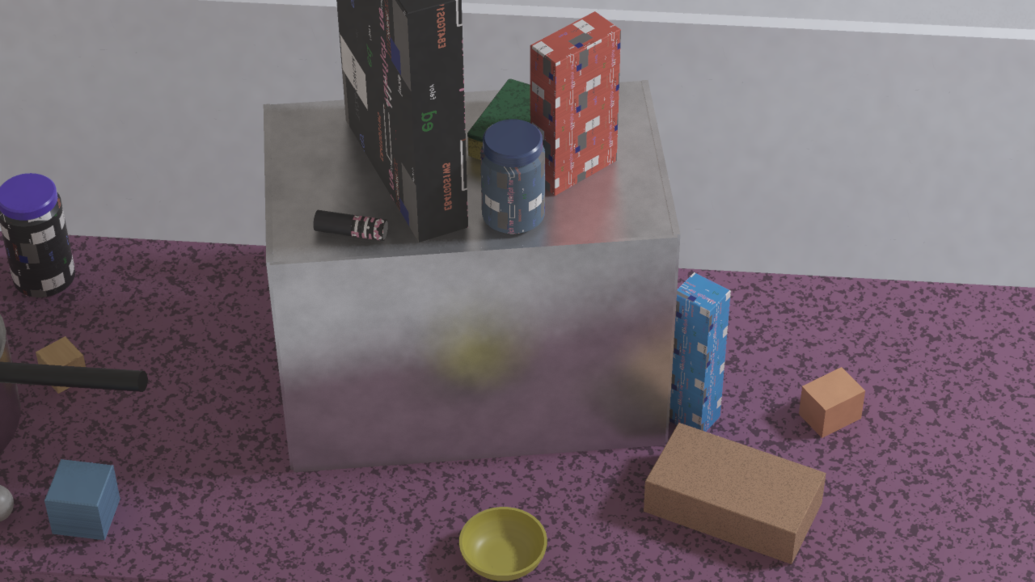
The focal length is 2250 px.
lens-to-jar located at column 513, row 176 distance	2.1 metres
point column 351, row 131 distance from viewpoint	2.3 metres
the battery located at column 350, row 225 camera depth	2.2 metres
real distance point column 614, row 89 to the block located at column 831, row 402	0.4 metres
